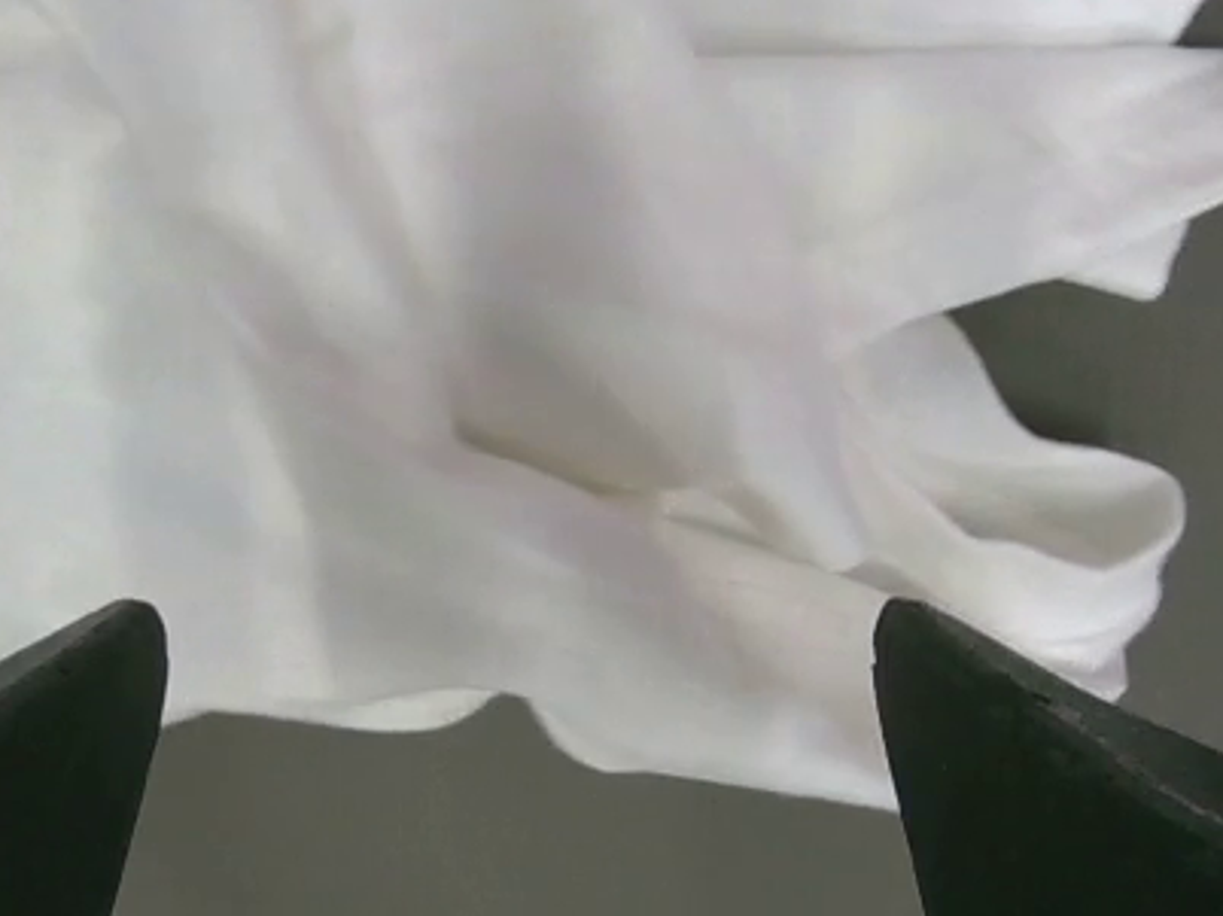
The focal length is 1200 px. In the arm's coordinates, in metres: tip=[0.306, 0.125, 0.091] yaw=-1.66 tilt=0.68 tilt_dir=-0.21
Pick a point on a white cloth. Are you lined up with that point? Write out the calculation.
White cloth: at (375, 196)
Spot straight below the gripper: (496, 547)
Offset right in the picture ~ -0.018 m
Offset up in the picture ~ 0.053 m
Picture right, in the arm's axes = (cos(yaw), sin(yaw)) = (cos(-1.66), sin(-1.66)) = (-0.089, -0.996)
Picture up, in the arm's axes = (-sin(yaw), cos(yaw)) = (0.996, -0.089)
Move = offset right * picture right + offset up * picture up = -0.018 * (-0.089, -0.996) + 0.053 * (0.996, -0.089) = (0.054, 0.013) m
Goal = tip + move = (0.306, 0.125) + (0.054, 0.013) = (0.360, 0.138) m
Distance to move = sqrt(0.054**2 + 0.013**2) = 0.056 m
Lined up (within 0.02 m)? 0.056 >= 0.02, so no
